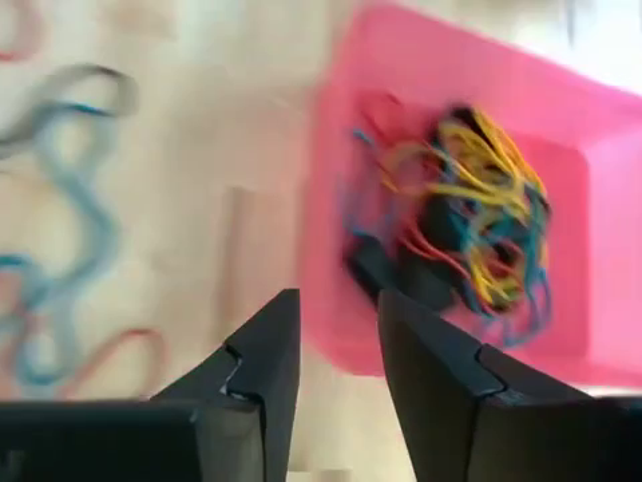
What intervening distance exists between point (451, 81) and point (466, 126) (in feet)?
0.111

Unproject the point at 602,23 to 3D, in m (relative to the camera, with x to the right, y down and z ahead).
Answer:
(0.246, -0.190, 0.383)

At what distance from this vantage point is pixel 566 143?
34.3cm

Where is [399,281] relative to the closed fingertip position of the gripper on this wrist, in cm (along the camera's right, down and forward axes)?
(3.8, 0.6, 14.8)

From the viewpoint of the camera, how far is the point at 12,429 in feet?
0.109

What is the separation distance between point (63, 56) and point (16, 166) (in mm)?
64

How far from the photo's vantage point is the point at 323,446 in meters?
0.249

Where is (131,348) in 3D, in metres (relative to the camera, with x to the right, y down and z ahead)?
(-0.097, 0.055, 0.220)

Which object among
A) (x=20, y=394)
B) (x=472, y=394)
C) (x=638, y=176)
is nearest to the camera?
(x=472, y=394)

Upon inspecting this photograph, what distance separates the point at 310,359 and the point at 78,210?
149 millimetres

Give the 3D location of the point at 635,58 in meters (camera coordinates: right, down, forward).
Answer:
(0.281, -0.163, 0.392)

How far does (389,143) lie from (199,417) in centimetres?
27.0

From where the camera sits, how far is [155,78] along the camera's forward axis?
24.1cm

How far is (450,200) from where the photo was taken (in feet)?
0.843

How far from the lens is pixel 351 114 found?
0.281m

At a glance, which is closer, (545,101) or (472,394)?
(472,394)

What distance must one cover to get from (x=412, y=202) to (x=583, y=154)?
185mm

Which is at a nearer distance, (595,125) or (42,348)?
(42,348)

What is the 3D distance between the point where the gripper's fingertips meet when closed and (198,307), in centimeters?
14.6

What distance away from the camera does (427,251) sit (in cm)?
24.8

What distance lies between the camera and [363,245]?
0.256 m

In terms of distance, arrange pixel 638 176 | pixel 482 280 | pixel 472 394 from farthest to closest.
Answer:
pixel 638 176
pixel 482 280
pixel 472 394

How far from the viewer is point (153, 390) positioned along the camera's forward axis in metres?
0.221

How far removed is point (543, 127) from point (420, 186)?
0.114m

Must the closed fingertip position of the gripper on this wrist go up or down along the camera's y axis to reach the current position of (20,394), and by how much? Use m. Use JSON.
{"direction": "down", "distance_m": 0.054}

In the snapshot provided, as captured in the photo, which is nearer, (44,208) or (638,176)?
(44,208)

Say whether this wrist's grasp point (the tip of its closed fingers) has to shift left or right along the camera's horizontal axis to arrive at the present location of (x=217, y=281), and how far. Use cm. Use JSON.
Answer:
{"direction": "left", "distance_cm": 6.5}
